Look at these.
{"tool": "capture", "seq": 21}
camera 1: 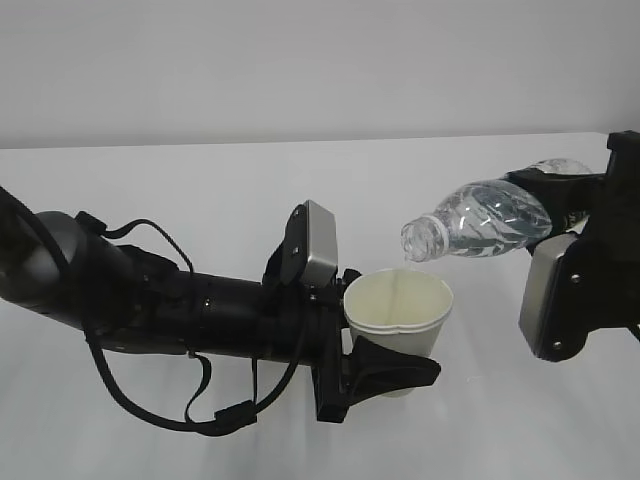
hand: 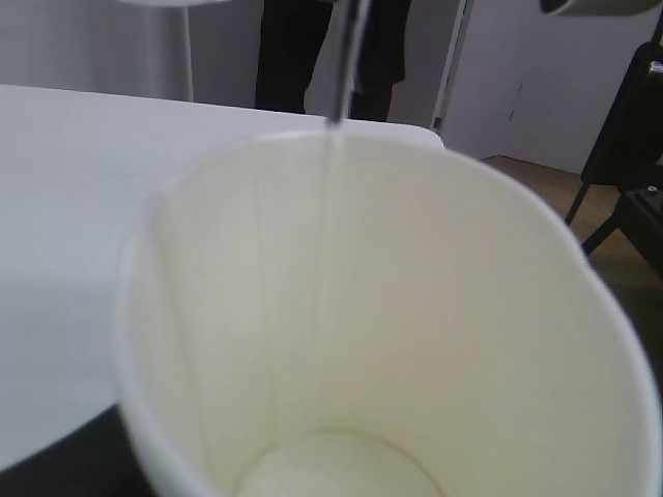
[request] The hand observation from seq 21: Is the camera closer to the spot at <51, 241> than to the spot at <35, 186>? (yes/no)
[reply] yes
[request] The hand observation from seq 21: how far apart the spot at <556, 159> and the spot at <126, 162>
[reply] about 206.8cm
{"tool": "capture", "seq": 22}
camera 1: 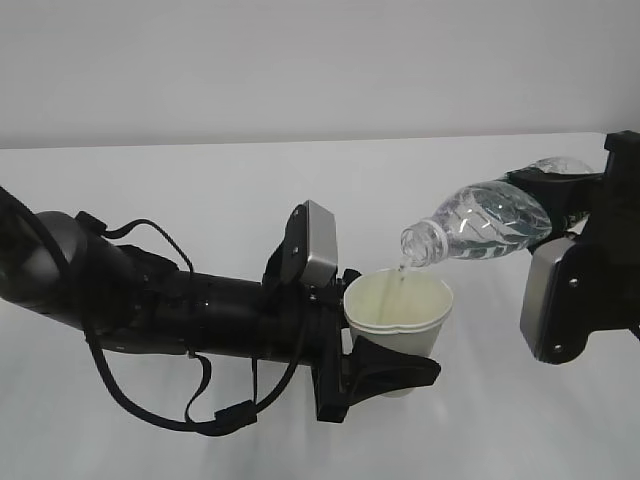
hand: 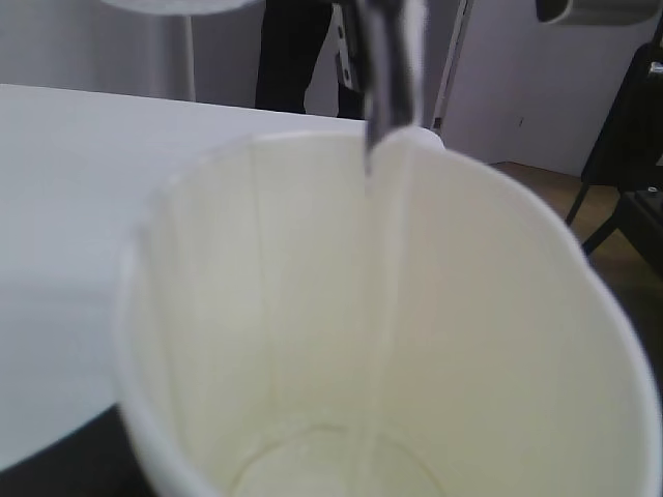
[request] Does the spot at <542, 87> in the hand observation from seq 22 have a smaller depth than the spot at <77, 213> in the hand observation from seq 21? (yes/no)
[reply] no
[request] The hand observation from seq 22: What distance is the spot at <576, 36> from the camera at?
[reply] about 191.2cm
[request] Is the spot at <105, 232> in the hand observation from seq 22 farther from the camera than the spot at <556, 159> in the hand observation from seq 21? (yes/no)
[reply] no
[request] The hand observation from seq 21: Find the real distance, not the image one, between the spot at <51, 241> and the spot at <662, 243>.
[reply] about 39.2cm
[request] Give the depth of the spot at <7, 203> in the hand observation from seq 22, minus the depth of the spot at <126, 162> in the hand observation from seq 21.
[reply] -6.9cm
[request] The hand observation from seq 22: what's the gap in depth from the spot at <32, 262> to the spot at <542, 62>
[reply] about 168.7cm
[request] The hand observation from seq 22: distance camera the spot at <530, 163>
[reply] about 221.0cm
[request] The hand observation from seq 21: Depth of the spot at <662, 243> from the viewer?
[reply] about 33.7cm
